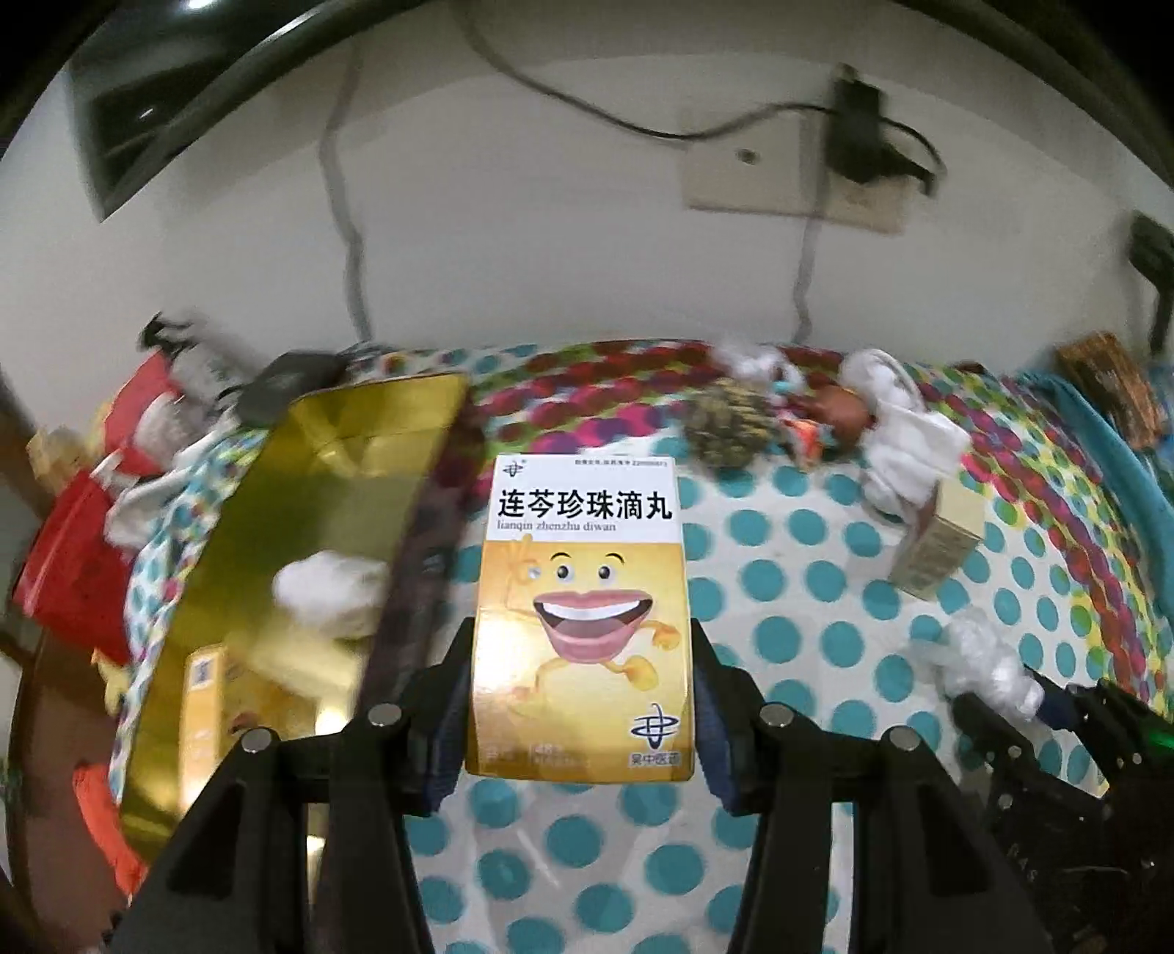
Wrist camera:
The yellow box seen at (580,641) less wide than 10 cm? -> yes
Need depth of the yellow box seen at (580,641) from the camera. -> 102 mm
